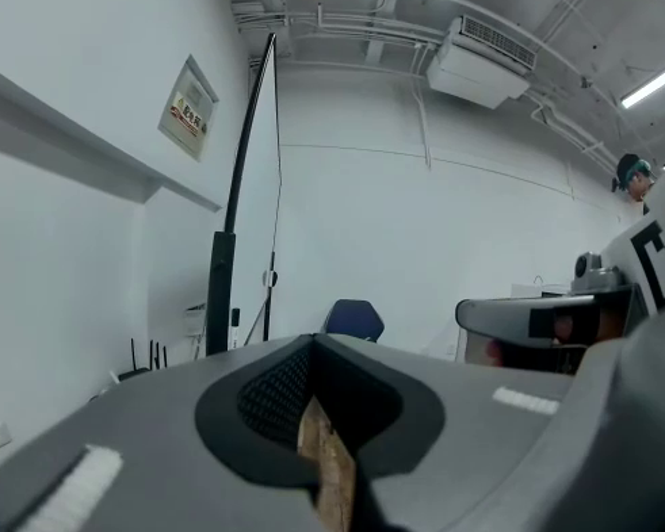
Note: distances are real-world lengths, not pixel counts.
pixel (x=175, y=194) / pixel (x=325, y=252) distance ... 1.2 metres.
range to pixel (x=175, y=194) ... 1.0 metres.
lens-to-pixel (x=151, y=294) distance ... 0.9 metres.
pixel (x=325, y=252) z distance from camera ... 1.7 metres.
